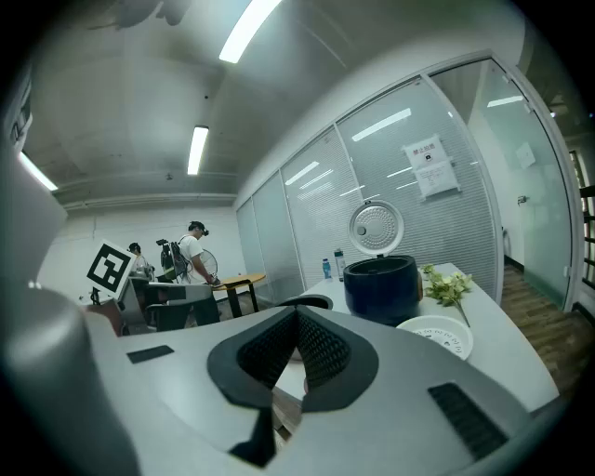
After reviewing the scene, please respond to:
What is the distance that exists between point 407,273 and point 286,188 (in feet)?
6.47

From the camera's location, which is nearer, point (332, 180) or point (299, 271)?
point (332, 180)

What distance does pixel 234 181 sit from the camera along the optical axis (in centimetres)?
342.7

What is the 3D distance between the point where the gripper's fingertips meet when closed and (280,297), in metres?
2.69

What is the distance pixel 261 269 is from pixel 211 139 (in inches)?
115.51

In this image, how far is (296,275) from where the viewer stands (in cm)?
212.2

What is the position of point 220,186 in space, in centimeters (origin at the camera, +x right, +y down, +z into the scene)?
(-198.8, -135.6, 336.9)

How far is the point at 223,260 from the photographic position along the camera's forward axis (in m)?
3.28

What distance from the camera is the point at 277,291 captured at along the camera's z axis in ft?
8.49

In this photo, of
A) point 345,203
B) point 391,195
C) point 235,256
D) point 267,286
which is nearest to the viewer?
point 391,195

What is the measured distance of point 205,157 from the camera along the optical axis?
2605 mm

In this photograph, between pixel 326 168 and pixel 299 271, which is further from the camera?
pixel 299 271

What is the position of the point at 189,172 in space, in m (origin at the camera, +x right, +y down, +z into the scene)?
(-1.997, -1.220, 2.131)

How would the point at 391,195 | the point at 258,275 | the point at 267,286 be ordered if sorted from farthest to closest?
1. the point at 267,286
2. the point at 258,275
3. the point at 391,195

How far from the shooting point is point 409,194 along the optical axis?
96.0cm

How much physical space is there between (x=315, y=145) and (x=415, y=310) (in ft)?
6.14

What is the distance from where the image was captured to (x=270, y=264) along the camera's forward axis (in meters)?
2.65

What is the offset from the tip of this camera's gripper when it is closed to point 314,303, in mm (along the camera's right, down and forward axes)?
(79, 195, 387)

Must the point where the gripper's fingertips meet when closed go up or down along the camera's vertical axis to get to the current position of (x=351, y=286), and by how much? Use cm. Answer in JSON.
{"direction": "down", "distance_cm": 11.7}

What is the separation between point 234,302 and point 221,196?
2653 mm

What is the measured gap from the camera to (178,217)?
282.2 centimetres

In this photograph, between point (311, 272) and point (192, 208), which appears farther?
point (192, 208)

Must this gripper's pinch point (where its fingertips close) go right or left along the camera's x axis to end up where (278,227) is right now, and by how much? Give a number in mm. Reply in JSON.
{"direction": "left", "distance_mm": 276}

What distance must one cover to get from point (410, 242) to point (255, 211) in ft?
8.72

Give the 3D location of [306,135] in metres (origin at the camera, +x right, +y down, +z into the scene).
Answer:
(0.147, -1.380, 1.652)

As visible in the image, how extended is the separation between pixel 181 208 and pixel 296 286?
326.8 centimetres

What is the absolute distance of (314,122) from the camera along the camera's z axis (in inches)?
59.84
